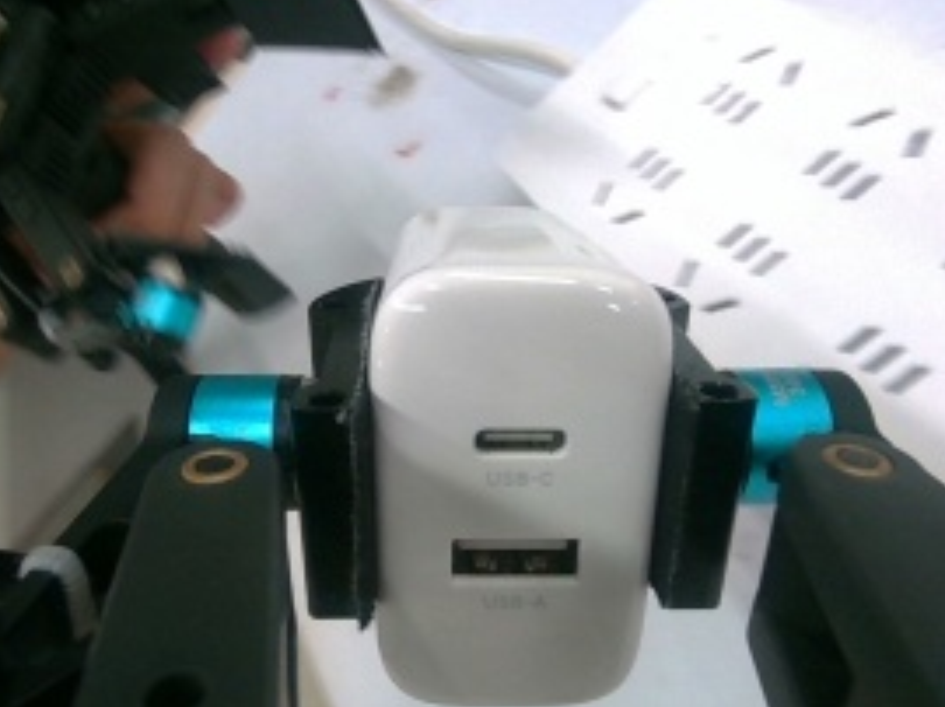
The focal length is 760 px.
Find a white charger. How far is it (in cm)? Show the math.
Location: (519, 341)
Endpoints: (376, 456), (659, 456)
Apparent size = 659 − 376 = 283 px
Actual size ≈ 3.3 cm
Depth = focal length × actual size / apparent size = 760 × 3.3 / 283 = 8.9 cm
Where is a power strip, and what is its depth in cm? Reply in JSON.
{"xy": [901, 236], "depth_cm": 16.0}
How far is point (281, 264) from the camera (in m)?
0.37
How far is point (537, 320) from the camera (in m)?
0.08
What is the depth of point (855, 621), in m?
0.06
